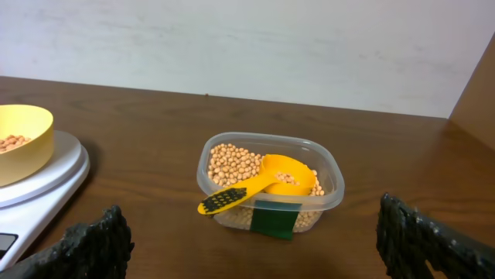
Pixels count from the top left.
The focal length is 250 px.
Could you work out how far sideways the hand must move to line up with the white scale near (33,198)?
Roughly 22.8 centimetres to the left.
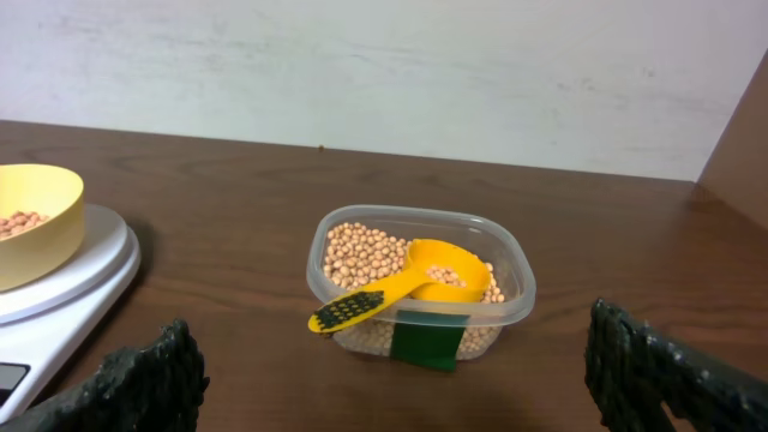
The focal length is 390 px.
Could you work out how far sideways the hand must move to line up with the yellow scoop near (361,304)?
Roughly 1.1 centimetres to the left.
